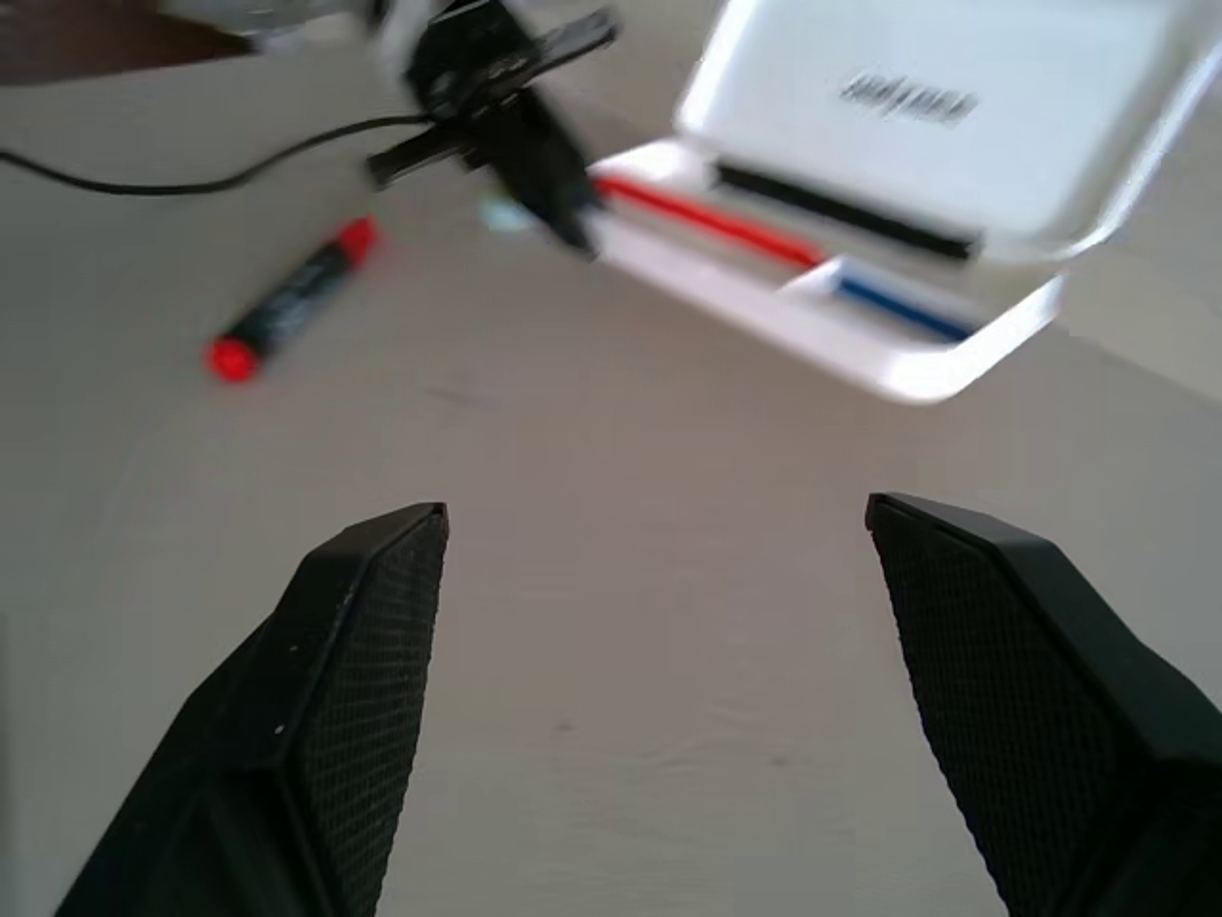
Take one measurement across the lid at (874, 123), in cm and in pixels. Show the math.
Actual span ≈ 20.9 cm
Edge pixels: (678, 123), (1180, 123)
Span in pixels = 1180 − 678 = 502 px
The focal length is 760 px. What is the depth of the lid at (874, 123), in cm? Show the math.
Distance from the camera = focal length × actual span / span in pixels = 760 × 20.9 / 502 = 31.6 cm
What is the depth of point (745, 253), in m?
0.323
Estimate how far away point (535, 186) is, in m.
0.315
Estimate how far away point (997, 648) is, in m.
0.072
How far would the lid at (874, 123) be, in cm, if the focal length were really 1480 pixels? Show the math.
Distance from the camera = focal length × actual span / span in pixels = 1480 × 20.9 / 502 = 61.6 cm
